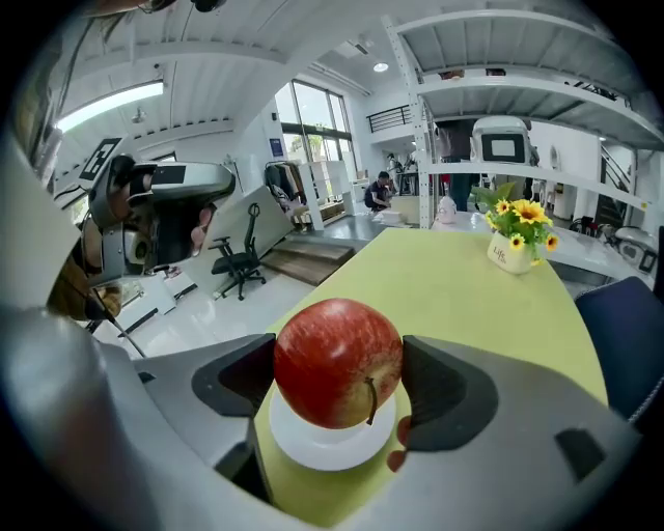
[request] At what distance from the camera does the spot at (384, 223) appear (m)? Answer in JSON.
[reply] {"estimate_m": 2.36}
[request] Compute the depth of the spot at (278, 176) in camera coordinates. Measure in m. Answer in JSON.
[reply] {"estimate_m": 3.00}
[request] Where in the image can you see a red apple? Answer in JSON.
[reply] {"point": [337, 364]}
